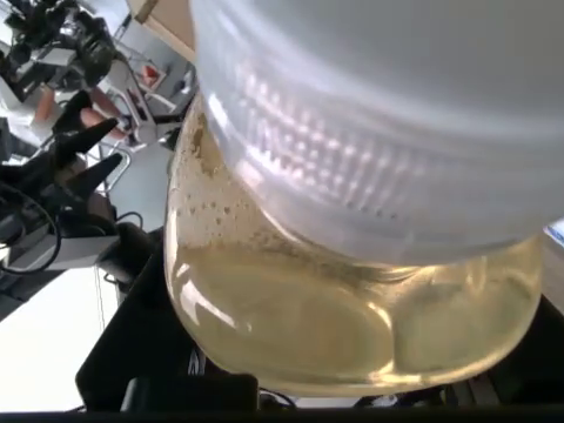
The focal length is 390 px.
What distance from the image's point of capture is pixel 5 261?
494 mm

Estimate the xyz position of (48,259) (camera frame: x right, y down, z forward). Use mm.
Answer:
(-308, 63, 500)

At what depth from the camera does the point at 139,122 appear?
2091 mm

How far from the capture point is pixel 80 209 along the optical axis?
1.677ft

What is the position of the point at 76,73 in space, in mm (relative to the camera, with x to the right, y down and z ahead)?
(-915, -617, 1687)

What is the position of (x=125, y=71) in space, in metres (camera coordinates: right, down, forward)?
(-0.815, -0.731, 1.972)

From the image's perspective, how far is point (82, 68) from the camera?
1.688 metres

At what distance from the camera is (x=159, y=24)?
0.696 metres

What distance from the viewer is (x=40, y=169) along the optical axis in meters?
0.478

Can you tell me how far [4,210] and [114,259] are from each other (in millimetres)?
152

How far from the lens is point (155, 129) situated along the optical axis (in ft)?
7.162

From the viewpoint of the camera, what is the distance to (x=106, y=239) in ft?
1.774

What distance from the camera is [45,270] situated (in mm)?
512

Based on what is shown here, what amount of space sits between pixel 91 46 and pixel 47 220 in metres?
1.564
